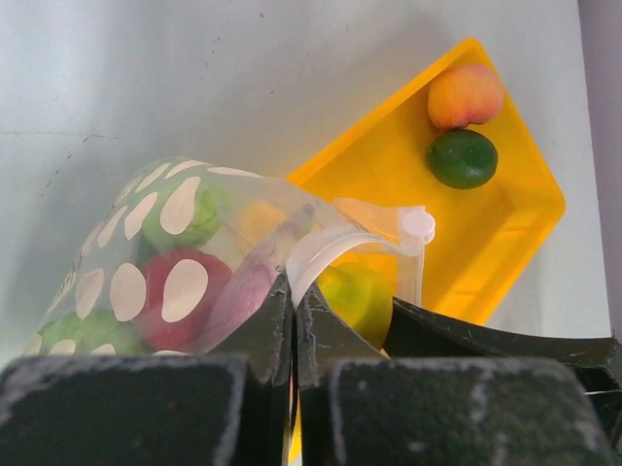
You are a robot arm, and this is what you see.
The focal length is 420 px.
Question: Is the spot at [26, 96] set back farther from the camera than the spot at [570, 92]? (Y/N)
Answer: N.

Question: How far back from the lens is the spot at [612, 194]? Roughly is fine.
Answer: Approximately 735 mm.

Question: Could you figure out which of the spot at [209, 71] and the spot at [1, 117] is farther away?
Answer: The spot at [209, 71].

